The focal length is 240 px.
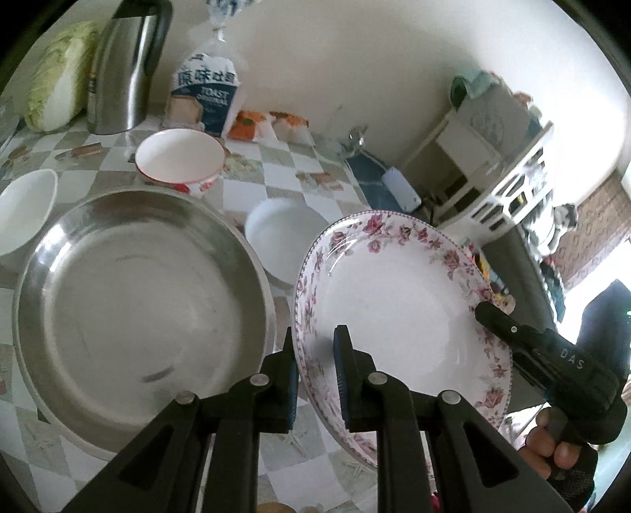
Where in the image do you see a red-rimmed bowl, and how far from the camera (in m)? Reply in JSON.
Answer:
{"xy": [180, 160], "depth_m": 0.263}

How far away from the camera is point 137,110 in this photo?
265 millimetres

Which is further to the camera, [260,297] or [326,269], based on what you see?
[260,297]

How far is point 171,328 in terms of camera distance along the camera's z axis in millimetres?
170

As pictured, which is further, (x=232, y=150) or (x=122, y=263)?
(x=232, y=150)

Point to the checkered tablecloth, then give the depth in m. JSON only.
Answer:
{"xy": [284, 166], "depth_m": 0.408}

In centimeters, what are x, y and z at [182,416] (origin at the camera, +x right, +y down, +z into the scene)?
(-4.1, 4.5, 5.7)

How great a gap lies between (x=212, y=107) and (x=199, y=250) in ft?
0.912

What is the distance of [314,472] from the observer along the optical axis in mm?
178

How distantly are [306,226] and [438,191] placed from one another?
0.791 meters

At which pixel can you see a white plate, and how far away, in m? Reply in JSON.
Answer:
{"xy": [280, 233], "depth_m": 0.283}

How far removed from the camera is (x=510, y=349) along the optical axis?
0.141 meters

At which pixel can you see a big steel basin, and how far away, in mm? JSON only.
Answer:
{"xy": [138, 308], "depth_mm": 161}

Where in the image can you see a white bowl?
[24, 209]

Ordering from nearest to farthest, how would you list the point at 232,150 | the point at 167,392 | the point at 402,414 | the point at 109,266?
the point at 402,414 → the point at 167,392 → the point at 109,266 → the point at 232,150

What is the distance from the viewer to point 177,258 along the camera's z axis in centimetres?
19.5

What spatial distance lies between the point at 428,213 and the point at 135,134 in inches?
27.83

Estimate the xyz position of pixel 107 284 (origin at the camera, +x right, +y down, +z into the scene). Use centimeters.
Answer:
(-17.9, 1.2, 15.2)

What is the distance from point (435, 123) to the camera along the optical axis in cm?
56.4

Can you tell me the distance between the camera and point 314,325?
5.04 inches

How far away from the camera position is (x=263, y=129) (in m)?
0.388

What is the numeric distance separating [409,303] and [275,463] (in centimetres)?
18.8
